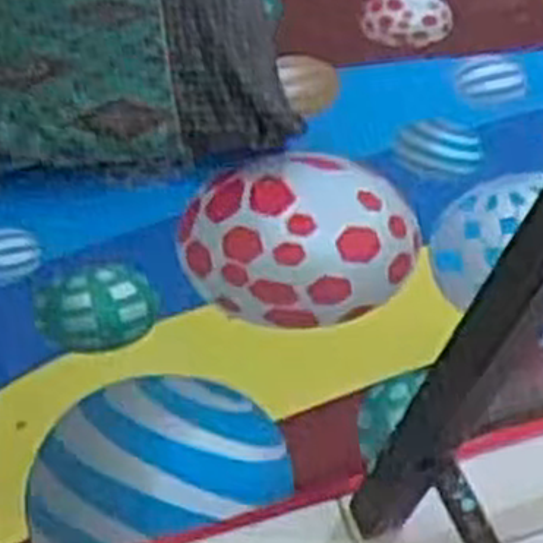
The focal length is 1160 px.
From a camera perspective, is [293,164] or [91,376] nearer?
[91,376]

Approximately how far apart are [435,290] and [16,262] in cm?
38.1

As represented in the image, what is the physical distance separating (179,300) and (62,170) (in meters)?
0.180

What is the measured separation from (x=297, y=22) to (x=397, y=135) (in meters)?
0.188

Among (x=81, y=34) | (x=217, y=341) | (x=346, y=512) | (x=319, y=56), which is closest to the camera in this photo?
(x=346, y=512)

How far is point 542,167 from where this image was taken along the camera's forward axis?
1145 millimetres

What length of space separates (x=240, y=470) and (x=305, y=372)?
104 mm

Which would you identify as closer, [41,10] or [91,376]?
[91,376]

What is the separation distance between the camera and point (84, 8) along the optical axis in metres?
1.121

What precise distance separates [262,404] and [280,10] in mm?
496

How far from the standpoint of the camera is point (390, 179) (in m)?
1.127

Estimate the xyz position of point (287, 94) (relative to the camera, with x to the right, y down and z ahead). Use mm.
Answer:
(16, -179, 1177)

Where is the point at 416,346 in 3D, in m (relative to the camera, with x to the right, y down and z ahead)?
(0.125, 0.064, 0.995)

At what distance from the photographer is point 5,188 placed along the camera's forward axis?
1105 mm

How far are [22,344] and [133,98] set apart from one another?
0.258 meters

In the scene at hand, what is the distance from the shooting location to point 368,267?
3.496 feet

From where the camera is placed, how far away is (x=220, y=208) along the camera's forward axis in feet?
3.646

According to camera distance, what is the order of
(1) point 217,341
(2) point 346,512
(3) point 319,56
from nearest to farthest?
(2) point 346,512 → (1) point 217,341 → (3) point 319,56

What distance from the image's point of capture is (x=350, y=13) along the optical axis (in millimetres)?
1285

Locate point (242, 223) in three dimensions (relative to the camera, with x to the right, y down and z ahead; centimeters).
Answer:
(-2.8, -4.6, 110.0)

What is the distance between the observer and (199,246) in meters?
1.090

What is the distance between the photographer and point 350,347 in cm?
100.0

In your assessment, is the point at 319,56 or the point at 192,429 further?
the point at 319,56
